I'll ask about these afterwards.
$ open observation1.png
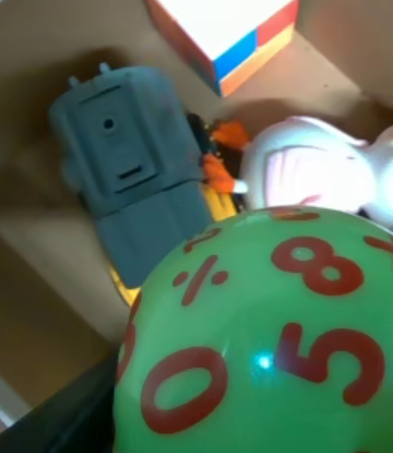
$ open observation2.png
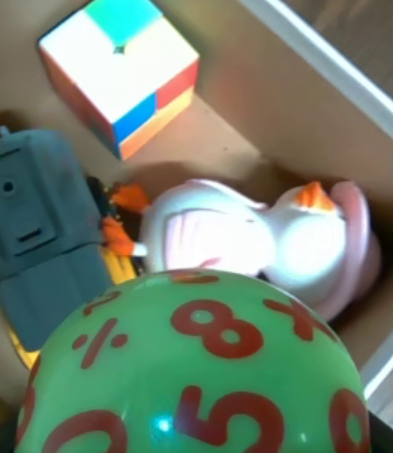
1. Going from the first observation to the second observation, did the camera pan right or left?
Right.
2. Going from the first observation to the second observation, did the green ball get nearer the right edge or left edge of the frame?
Left edge.
